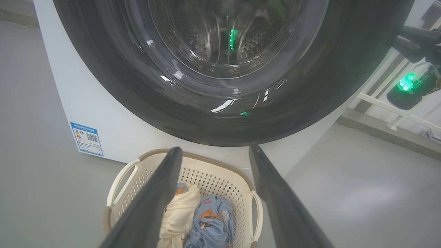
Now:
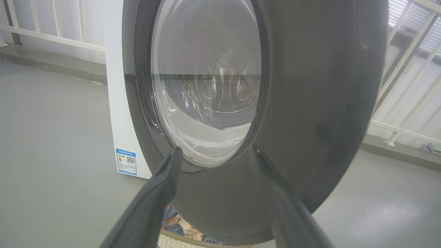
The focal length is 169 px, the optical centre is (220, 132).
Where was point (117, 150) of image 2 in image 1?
[72, 124]
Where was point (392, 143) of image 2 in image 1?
[394, 127]
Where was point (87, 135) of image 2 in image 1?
[45, 102]
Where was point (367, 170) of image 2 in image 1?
[368, 155]
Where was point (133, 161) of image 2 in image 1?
[96, 139]
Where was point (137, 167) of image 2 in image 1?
[102, 146]
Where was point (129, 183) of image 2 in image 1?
[96, 164]
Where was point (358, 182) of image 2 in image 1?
[360, 168]
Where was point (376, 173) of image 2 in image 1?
[377, 158]
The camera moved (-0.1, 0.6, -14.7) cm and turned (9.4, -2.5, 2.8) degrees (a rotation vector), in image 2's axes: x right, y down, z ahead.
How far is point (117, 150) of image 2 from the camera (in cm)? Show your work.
Match in image 1: (72, 124)
Lens distortion: too large to triangulate
Depth ≈ 57.4 cm
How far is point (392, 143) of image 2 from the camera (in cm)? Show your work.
Match in image 1: (394, 127)
Lens distortion: too large to triangulate
Depth ≈ 143.6 cm
